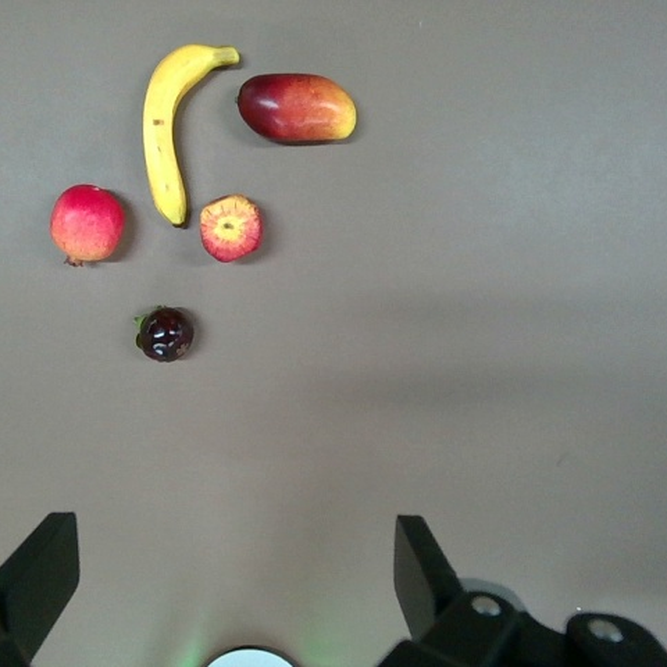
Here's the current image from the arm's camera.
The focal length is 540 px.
**Question:** Measuring in pixels up from the bottom edge of the photo, is the small dark fruit seen at (164,335) at a greater height than the apple seen at (229,228)?
**Answer:** No.

**Question:** Which side should I shove the apple seen at (229,228) from, right or left, so it slides out of the frame across the more distant side edge?
**Answer:** Left.

**Question:** To drag a selection box from the center of the apple seen at (229,228) to the center of the small dark fruit seen at (164,335) in top-origin pixel coordinates, would the y displacement be positive or negative?
**Answer:** Positive.

